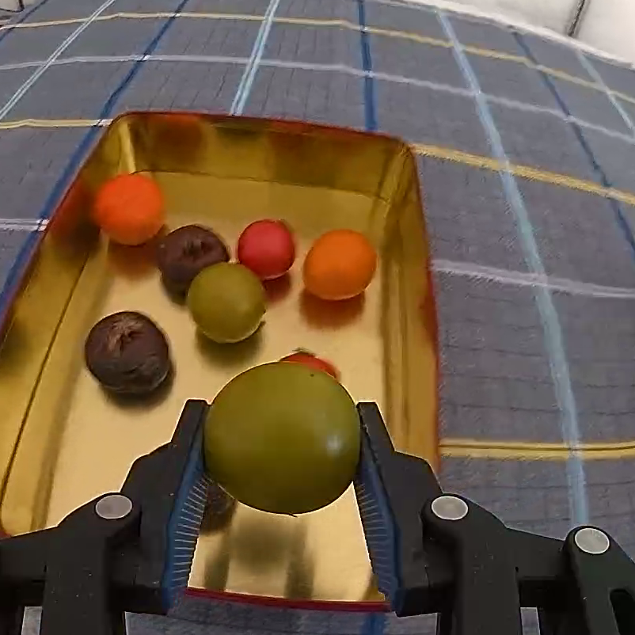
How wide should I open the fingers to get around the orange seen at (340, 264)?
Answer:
Roughly 34 mm.
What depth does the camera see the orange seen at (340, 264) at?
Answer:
Roughly 233 mm.
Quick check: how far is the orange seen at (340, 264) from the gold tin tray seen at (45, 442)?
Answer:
Around 164 mm.
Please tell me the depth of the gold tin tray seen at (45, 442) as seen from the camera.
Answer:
I'd estimate 198 mm.
